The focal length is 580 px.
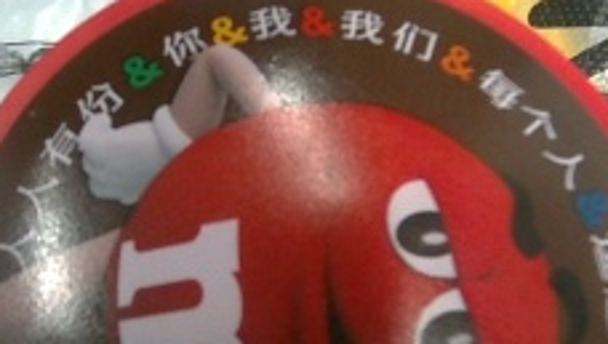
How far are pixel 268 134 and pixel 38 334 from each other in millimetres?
23

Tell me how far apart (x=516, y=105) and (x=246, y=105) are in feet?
0.069

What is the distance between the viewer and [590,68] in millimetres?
122

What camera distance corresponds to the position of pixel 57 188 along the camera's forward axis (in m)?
0.042

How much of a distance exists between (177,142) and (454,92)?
0.072ft

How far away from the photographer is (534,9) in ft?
0.424

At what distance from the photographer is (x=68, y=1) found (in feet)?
0.476

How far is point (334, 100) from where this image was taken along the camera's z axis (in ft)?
0.152

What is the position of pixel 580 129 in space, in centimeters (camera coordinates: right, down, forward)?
(2.1, -0.3, 5.0)

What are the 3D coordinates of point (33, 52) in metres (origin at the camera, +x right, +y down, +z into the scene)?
(-0.069, -0.031, 0.140)

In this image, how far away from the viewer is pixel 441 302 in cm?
4.3

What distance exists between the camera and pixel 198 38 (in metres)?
0.046

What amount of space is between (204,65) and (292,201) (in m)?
0.013

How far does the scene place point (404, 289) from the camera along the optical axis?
43 millimetres

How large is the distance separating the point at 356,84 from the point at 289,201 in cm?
1.1

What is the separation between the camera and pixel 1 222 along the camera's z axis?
41mm

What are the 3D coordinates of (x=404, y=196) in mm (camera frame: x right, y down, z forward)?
(7, 2, 45)
